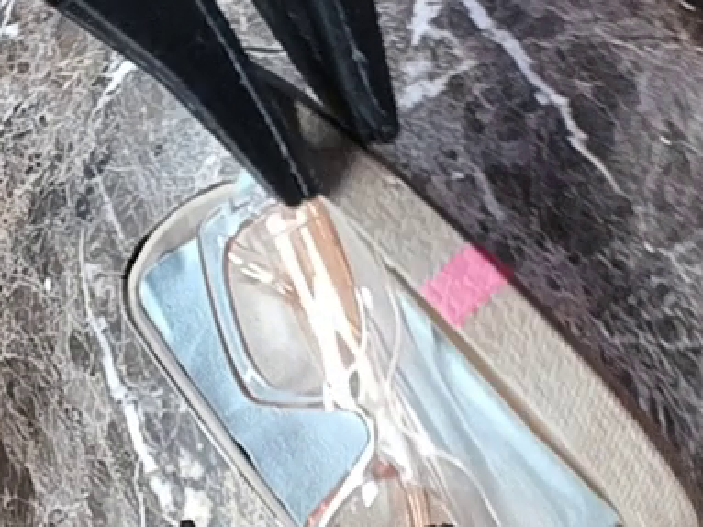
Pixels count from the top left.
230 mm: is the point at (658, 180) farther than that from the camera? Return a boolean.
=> False
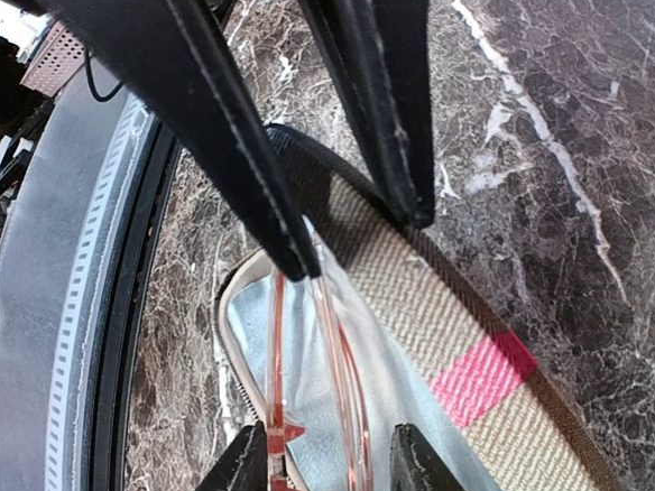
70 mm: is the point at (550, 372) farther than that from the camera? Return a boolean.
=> True
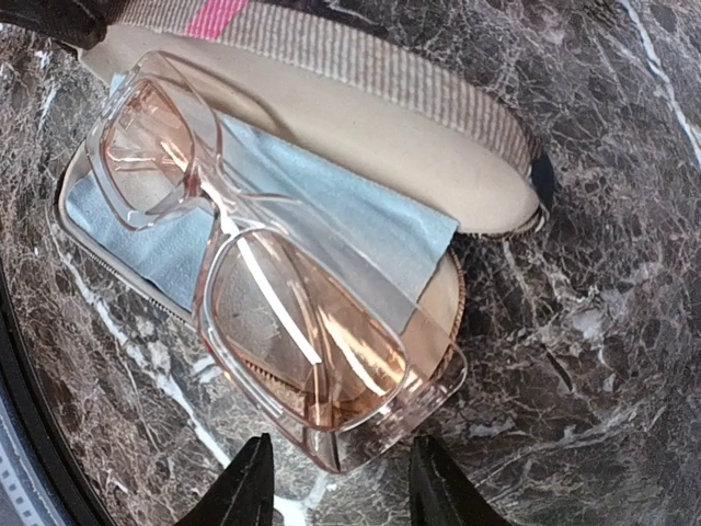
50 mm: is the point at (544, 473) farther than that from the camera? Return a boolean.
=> True
